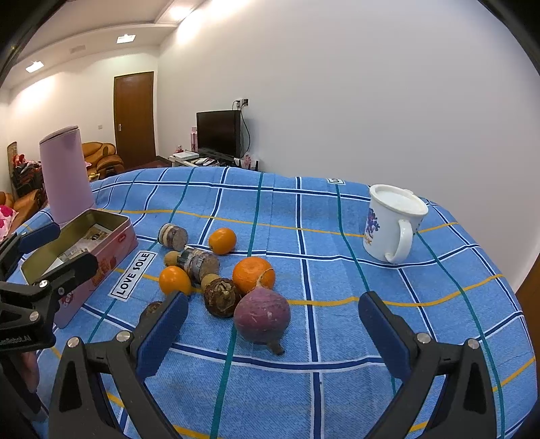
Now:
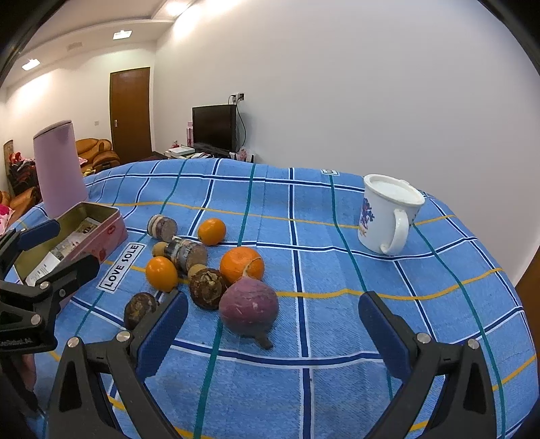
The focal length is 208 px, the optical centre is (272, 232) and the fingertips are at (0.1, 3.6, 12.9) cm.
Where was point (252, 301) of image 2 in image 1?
[267, 310]
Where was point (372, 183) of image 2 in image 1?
[377, 193]
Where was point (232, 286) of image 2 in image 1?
[246, 296]
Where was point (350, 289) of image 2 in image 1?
[356, 297]
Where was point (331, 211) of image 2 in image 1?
[338, 220]
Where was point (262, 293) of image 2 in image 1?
[275, 303]
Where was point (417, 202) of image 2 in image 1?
[420, 212]
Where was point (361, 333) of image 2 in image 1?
[366, 338]
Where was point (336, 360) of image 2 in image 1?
[344, 364]
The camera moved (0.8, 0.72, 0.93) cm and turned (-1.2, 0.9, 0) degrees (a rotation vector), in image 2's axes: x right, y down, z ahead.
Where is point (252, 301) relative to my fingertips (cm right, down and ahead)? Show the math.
Same point in image 1: (267, 310)
Lens distortion: small
Corrected for the turn = (267, 310) rotated by (1.2, -0.9, 0) degrees = (264, 305)
Shift in x = 264 - 252 = 12 px
Pixels from centre = 264 - 272 = -8 px
Depth = (focal length * move right - pixels from centre * move ahead) / shift = (208 * 0.8 - (-8) * 0.93) / 12 = (166.4 - (-7.44)) / 12 = 173.84 / 12 = 14.5 cm
Right of the camera ~ -1.4 cm
Down from the camera ~ 5.0 cm
From the fingertips = (right, down, depth) - fingertips = (-1.4, 5.0, 14.5) - (0.1, 3.6, 12.9) = (-1.5, 1.4, 1.6) cm
Between the fingers? maybe
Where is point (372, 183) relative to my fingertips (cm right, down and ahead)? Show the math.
Same point in image 1: (377, 193)
Lens distortion: too large to triangulate
Estimated depth ~ 27.2 cm
Right of the camera ~ 14.5 cm
Down from the camera ~ -7.2 cm
From the fingertips = (right, down, depth) - fingertips = (14.5, -7.2, 27.2) - (0.1, 3.6, 12.9) = (14.4, -10.8, 14.3) cm
Between the fingers? no
